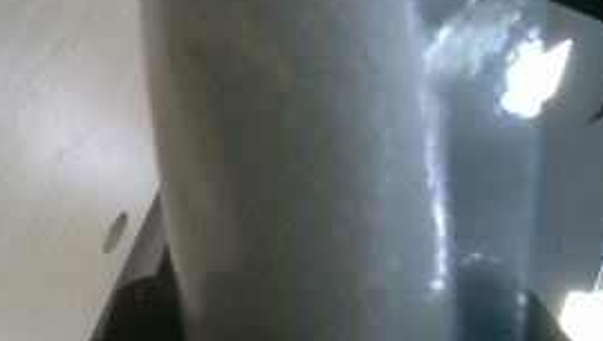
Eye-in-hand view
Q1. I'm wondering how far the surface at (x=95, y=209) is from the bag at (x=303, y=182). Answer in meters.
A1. 0.447 m

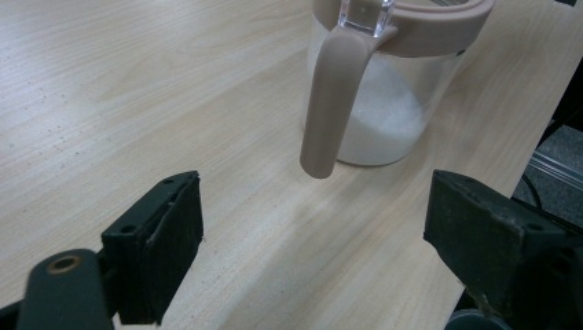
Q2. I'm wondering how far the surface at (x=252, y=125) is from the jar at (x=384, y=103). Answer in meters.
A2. 0.090 m

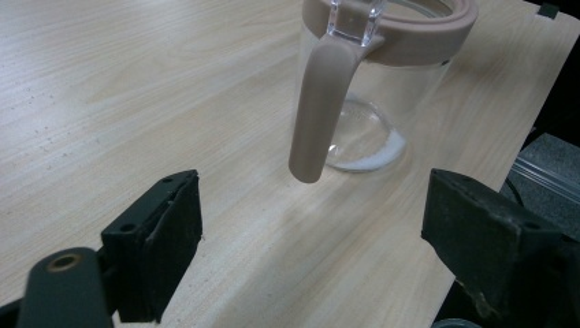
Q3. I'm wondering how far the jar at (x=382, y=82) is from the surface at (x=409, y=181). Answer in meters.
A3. 0.078 m

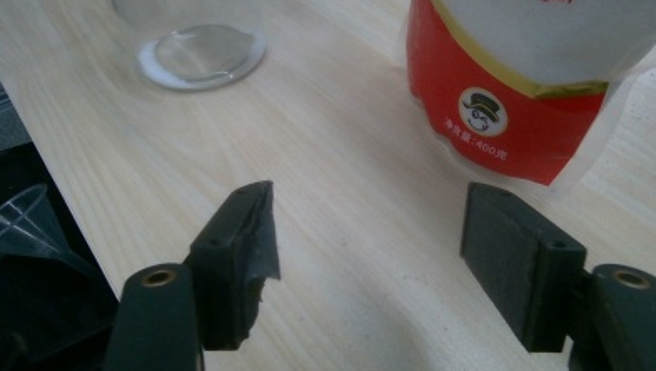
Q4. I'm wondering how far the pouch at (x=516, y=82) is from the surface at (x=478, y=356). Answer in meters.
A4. 0.100 m

